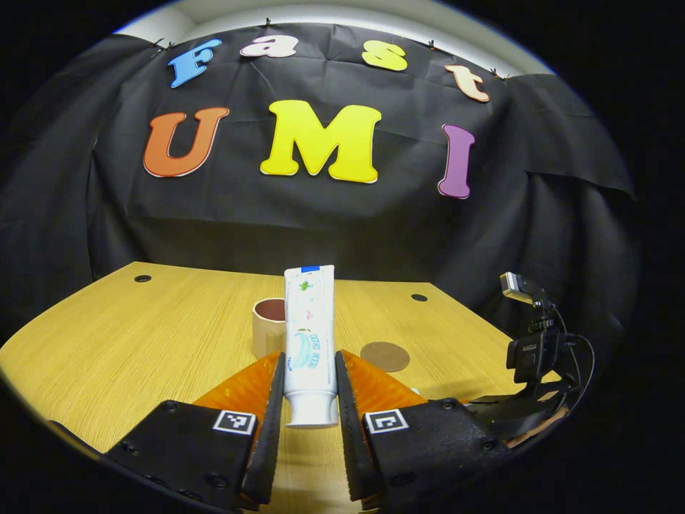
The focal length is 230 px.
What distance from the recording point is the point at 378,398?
3.36 inches

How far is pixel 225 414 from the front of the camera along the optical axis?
58 mm

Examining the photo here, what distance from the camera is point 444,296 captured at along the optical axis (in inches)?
26.66

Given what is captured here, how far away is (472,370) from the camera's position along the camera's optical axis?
31.8 centimetres

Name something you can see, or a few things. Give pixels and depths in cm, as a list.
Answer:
- brown round coaster [384,355]: 35.4 cm
- white toothpaste tube [309,335]: 13.5 cm
- beige cup [269,327]: 26.4 cm

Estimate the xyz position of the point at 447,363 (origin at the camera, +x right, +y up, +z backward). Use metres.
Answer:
(0.196, -0.212, -0.340)

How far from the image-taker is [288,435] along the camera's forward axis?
176 millimetres

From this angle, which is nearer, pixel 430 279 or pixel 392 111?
pixel 392 111

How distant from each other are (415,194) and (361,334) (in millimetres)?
504

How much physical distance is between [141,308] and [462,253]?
95.7 centimetres

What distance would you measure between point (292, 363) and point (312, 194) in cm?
55.7

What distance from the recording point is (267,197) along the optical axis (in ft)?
1.913

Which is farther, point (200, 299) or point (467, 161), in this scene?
point (467, 161)

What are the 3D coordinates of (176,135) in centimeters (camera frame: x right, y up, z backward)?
(-49.1, 44.1, -46.7)

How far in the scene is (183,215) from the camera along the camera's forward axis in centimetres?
53.0

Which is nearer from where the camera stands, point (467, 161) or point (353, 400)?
point (353, 400)

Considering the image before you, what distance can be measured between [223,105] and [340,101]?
0.365 m

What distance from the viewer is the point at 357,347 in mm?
370
